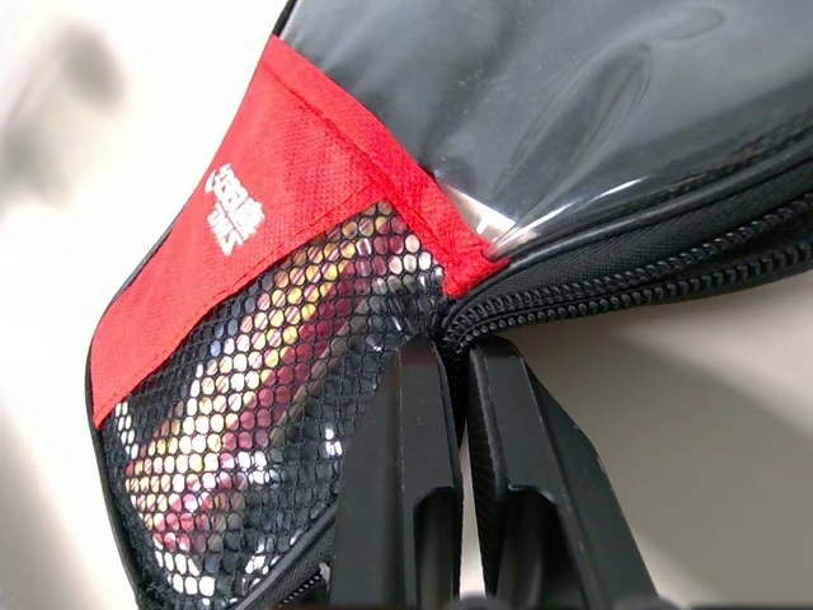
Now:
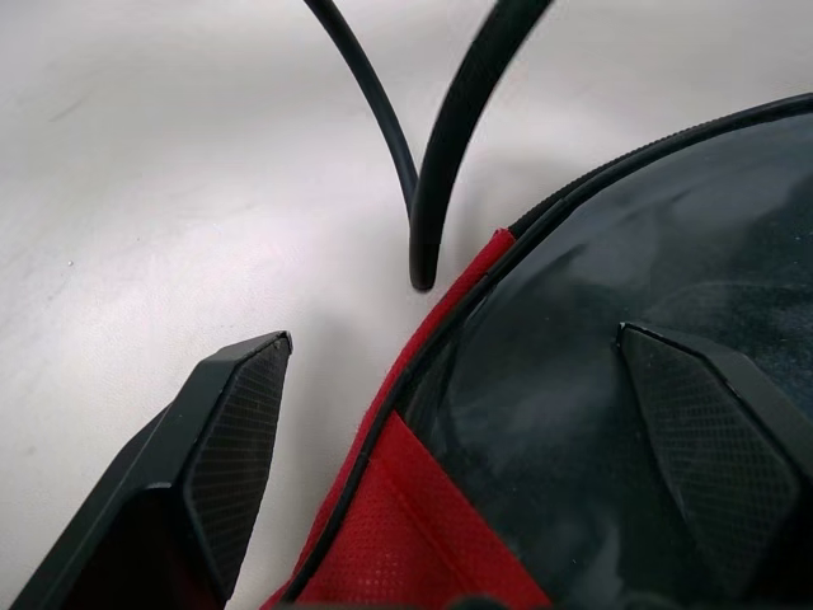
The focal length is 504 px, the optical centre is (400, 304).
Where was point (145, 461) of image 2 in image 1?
on the gripper
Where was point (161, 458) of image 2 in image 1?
on the gripper
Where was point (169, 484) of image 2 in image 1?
on the gripper
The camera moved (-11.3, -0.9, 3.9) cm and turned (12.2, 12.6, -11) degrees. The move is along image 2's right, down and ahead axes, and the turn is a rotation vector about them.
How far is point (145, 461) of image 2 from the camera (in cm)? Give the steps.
Same point in image 1: it moves with the camera, so can't triangulate
Estimated depth ≈ 6.0 cm
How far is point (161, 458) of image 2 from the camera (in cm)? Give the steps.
Same point in image 1: it moves with the camera, so can't triangulate
Estimated depth ≈ 6.1 cm
